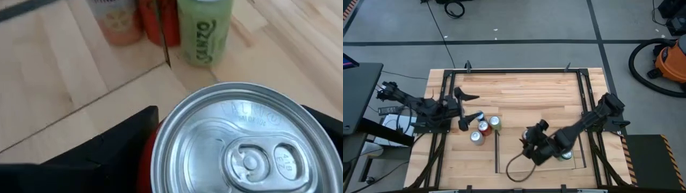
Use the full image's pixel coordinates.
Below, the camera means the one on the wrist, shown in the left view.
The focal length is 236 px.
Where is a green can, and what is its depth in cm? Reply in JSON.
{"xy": [205, 10], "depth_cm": 24.9}
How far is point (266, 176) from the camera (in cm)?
6.6
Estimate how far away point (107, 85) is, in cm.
32.3
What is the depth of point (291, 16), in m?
0.406
